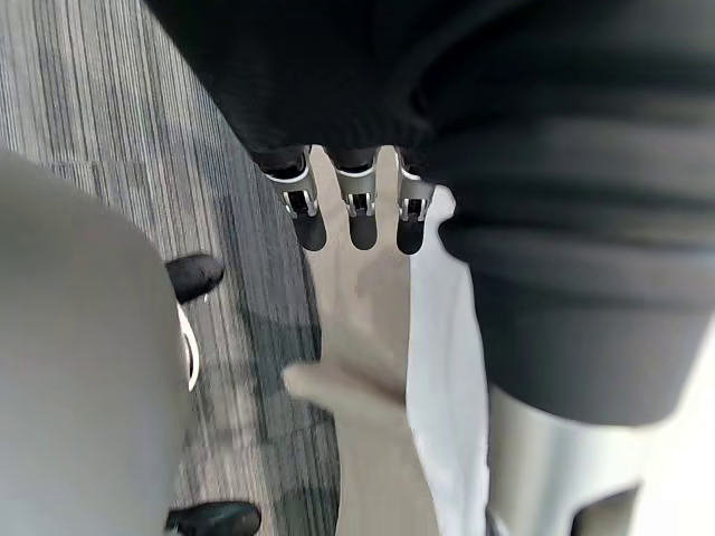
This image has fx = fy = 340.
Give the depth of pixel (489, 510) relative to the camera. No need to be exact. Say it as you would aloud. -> eight centimetres
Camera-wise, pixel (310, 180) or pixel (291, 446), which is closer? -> pixel (310, 180)
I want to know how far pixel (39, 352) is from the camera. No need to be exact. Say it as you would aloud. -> thirteen centimetres
